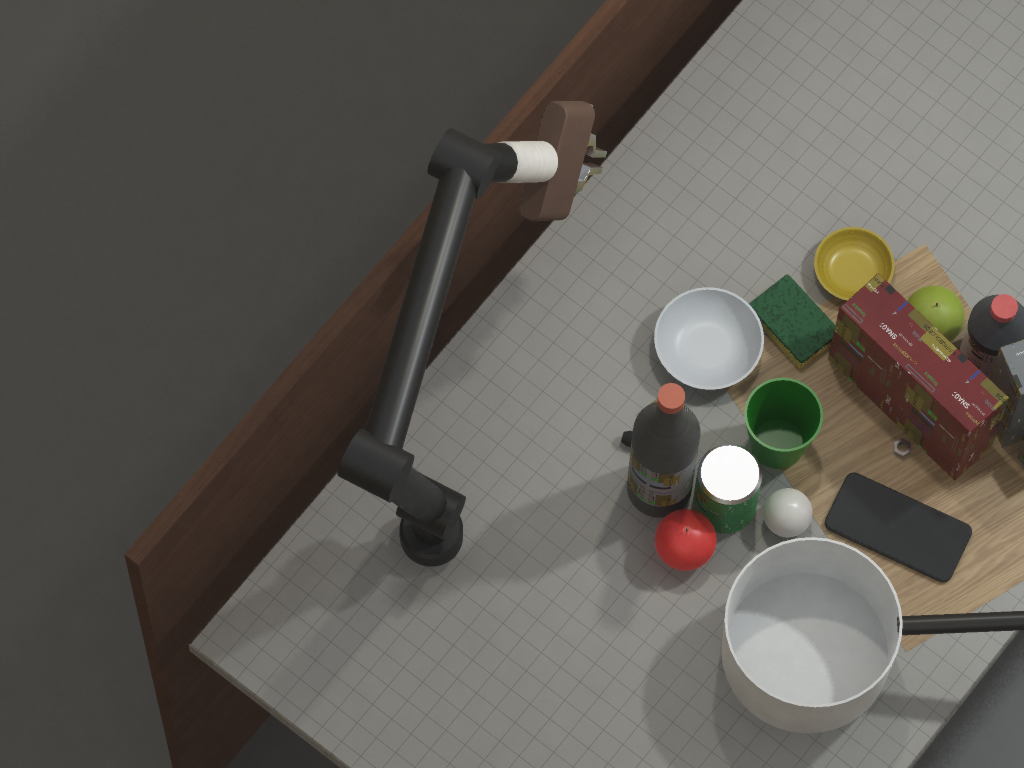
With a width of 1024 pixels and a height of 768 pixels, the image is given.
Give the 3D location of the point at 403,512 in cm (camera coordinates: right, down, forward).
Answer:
(-12.3, 14.5, 485.9)

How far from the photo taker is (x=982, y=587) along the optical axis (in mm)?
4965

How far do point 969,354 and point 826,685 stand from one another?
42.4cm

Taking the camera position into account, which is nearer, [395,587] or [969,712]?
[395,587]

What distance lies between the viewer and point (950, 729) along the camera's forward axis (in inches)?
225.65

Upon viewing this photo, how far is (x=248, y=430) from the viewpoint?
4.785m

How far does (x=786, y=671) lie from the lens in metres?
4.923

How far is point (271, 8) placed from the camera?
609.6 cm

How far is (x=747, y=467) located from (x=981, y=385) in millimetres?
281

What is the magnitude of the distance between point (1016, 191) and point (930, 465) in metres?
0.367

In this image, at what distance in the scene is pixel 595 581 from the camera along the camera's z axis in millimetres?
4963

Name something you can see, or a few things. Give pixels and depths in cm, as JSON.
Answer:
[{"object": "can", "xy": [728, 487], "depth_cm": 488.9}, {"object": "bowl", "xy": [709, 338], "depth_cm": 506.6}]

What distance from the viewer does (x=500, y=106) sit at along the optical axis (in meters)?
6.046

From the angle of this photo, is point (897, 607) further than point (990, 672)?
No

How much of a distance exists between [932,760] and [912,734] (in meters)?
0.826

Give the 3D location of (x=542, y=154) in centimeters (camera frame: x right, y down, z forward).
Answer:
(3.3, -25.1, 469.8)

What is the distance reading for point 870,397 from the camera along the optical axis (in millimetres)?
5039

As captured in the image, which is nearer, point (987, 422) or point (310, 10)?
point (987, 422)
